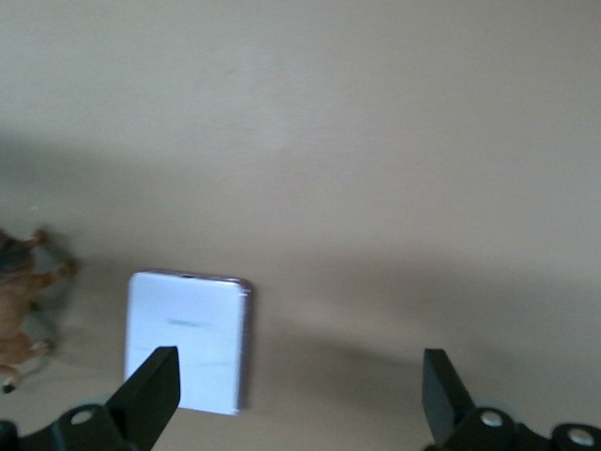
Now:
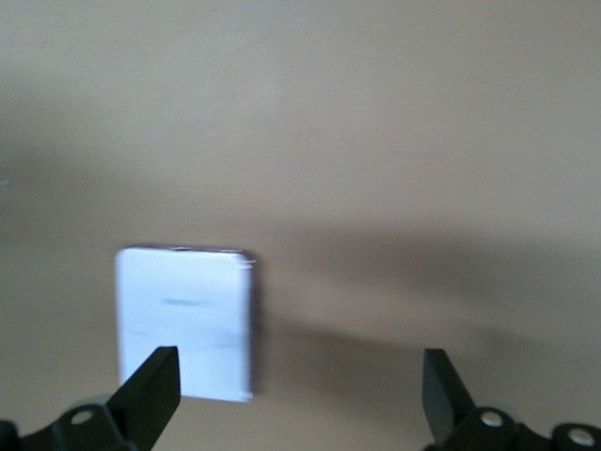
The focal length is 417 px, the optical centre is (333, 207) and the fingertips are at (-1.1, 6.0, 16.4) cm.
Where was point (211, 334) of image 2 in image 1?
[209, 353]
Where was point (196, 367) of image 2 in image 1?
[193, 383]
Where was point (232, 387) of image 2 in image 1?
[225, 401]
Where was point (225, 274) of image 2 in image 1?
[226, 300]
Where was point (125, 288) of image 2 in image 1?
[134, 308]
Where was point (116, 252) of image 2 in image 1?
[129, 276]
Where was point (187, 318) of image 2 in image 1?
[188, 338]
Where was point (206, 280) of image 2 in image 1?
[208, 305]
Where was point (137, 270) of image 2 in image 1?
[147, 292]
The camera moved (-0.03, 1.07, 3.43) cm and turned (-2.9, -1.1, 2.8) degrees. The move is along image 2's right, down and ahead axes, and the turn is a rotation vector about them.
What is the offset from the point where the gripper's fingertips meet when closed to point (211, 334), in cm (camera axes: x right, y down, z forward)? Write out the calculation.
Match in image 1: (209, 353)
Lens distortion: small
Corrected for the turn = (209, 353) rotated by (2.9, 1.1, -2.8) degrees = (226, 335)
Shift in x = 226 - 211 = 15 px
Pixels from centre = 226 - 333 = -107 px
Depth = (focal length * move right - pixels from centre * move ahead) / shift = (417 * (-0.03) - (-107) * 3.43) / 15 = (-12.51 - (-367.01)) / 15 = 354.5 / 15 = 23.6 cm
Right of the camera = (x - centre x) * depth / focal length = (211 - 333) * 23.6 / 417 = -6.9 cm
Down from the camera = (y - centre y) * depth / focal length = (334 - 207) * 23.6 / 417 = 7.2 cm
Offset = (right, down, depth) - fingertips = (-6.9, 7.2, 23.6) - (-1.1, 6.0, 16.4) = (-5.8, 1.2, 7.2) cm
Between the fingers? no
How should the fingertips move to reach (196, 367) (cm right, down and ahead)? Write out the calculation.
Match in image 1: (193, 383)
Lens distortion: small
Corrected for the turn = (193, 383) rotated by (2.9, 1.1, -2.8) degrees = (213, 364)
Shift in x = 213 - 196 = 17 px
Pixels from centre = 213 - 333 = -120 px
Depth = (focal length * move right - pixels from centre * move ahead) / shift = (417 * (-0.03) - (-120) * 3.43) / 17 = (-12.51 - (-411.6)) / 17 = 399.09 / 17 = 23.5 cm
Right of the camera = (x - centre x) * depth / focal length = (196 - 333) * 23.5 / 417 = -7.7 cm
Down from the camera = (y - centre y) * depth / focal length = (367 - 207) * 23.5 / 417 = 9.0 cm
Offset = (right, down, depth) - fingertips = (-7.7, 9.0, 23.5) - (-1.1, 6.0, 16.4) = (-6.6, 3.0, 7.1) cm
Between the fingers? no
